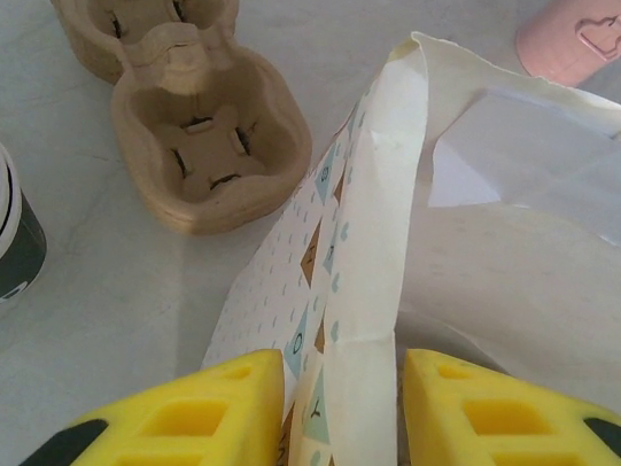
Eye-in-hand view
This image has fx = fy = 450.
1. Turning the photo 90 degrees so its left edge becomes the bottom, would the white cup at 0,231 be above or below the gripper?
below
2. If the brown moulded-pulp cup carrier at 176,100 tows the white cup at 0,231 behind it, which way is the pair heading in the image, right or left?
right
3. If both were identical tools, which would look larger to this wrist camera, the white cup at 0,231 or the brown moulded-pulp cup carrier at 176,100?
the white cup
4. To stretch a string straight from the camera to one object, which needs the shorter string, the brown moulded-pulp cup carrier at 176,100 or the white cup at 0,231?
the white cup
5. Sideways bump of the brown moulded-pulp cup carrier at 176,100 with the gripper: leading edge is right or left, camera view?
left
